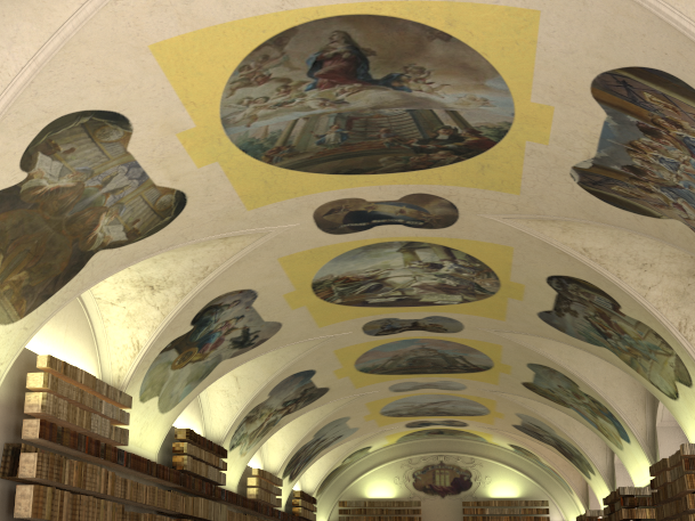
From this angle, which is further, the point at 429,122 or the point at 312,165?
the point at 312,165

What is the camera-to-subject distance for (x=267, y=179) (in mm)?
15169

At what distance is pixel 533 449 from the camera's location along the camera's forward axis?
1567 inches

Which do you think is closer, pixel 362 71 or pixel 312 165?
pixel 362 71

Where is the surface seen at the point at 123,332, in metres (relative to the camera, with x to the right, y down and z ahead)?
(-4.18, 1.34, 18.66)

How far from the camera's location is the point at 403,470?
42979 millimetres

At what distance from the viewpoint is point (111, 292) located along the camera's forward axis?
18054 millimetres

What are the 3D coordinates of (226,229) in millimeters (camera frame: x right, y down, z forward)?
(-1983, -505, 16467)

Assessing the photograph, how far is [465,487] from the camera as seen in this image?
139ft

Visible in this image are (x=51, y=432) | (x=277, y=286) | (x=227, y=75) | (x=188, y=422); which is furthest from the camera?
(x=188, y=422)

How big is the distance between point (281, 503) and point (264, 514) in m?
2.55

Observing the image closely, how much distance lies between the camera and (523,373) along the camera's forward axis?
90.8ft

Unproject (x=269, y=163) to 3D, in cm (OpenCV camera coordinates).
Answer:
(-113, -141, 1467)

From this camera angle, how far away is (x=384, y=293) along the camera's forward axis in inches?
860

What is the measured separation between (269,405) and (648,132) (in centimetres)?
1732

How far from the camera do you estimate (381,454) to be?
4326 centimetres

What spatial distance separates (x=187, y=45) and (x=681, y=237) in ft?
24.2

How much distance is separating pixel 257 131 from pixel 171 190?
67.6 inches

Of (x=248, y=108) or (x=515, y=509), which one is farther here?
(x=515, y=509)

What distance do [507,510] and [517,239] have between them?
26048 millimetres

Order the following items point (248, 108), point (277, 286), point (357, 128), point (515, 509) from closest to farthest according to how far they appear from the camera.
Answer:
point (248, 108) < point (357, 128) < point (277, 286) < point (515, 509)

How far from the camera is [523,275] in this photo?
19.4 meters

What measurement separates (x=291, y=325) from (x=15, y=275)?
9728 millimetres
